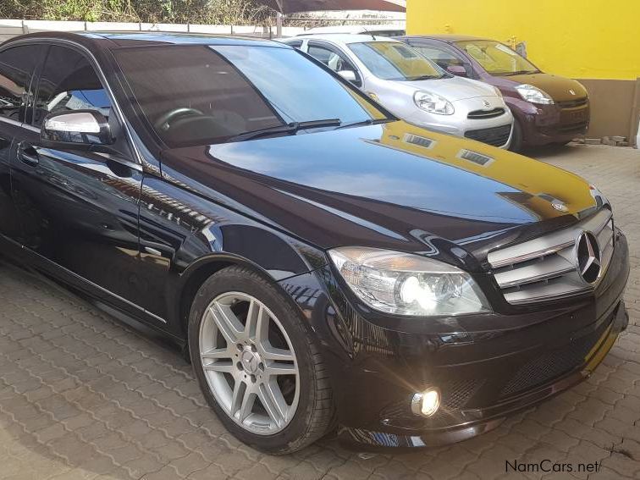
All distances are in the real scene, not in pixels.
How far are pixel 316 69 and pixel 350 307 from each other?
7.37 feet

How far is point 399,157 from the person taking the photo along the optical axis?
3.14 meters

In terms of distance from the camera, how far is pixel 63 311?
13.8ft

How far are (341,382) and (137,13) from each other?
2269cm

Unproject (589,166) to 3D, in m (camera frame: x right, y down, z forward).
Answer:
(3.39, -0.93, 8.45)

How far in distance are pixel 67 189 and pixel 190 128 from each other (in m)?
0.73

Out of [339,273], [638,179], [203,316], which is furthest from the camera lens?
[638,179]

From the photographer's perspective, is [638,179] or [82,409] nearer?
[82,409]

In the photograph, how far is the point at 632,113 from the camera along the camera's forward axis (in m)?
9.74

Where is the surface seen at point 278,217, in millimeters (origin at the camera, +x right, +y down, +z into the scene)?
(-157, -85, 2514)

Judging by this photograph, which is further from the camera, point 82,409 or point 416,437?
point 82,409

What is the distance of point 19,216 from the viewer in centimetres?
388

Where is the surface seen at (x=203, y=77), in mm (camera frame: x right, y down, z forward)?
(-605, -845, 3494)

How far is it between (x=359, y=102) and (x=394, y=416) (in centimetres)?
222

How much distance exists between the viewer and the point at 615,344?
11.7 ft

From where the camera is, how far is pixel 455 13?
13.9 meters

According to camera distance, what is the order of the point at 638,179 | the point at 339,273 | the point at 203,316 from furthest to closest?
the point at 638,179 > the point at 203,316 > the point at 339,273

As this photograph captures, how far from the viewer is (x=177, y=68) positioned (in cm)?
347

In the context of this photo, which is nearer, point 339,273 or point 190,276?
point 339,273

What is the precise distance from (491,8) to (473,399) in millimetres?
12391

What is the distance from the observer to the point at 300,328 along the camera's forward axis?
2.38 metres

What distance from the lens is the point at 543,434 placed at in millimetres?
2803

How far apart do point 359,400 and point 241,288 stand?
616mm
